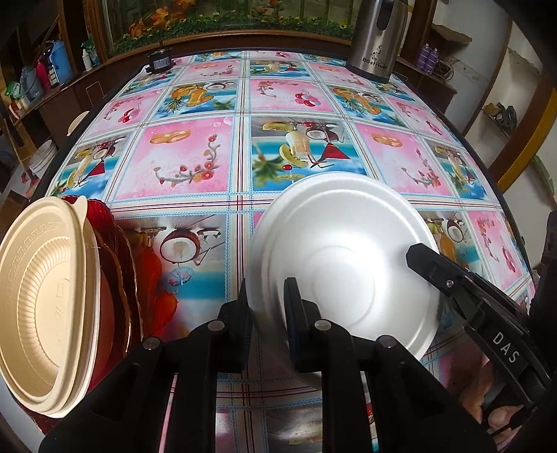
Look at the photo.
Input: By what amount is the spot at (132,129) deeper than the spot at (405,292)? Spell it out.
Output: Twelve centimetres
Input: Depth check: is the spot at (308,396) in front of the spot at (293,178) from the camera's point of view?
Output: Yes
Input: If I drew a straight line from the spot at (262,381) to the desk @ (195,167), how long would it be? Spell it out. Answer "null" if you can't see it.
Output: Nineteen centimetres
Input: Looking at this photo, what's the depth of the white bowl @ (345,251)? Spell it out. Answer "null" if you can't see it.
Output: Fourteen centimetres
